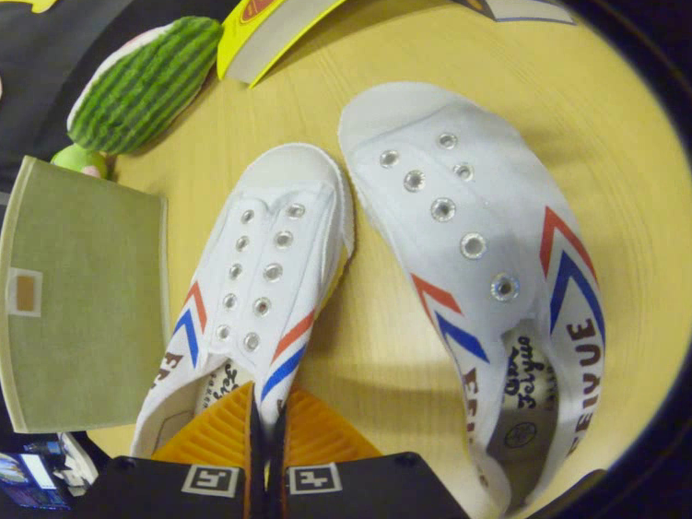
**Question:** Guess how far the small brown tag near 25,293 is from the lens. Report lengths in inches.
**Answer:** 4.5 inches.

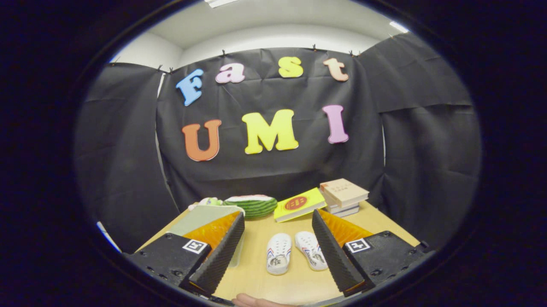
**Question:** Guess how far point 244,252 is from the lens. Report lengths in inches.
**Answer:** 16.0 inches.

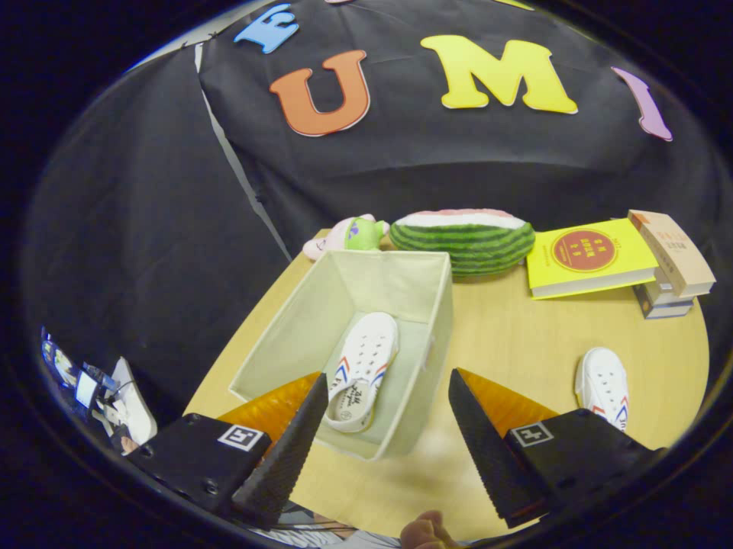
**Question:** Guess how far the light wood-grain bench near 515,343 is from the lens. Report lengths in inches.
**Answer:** 12.4 inches.

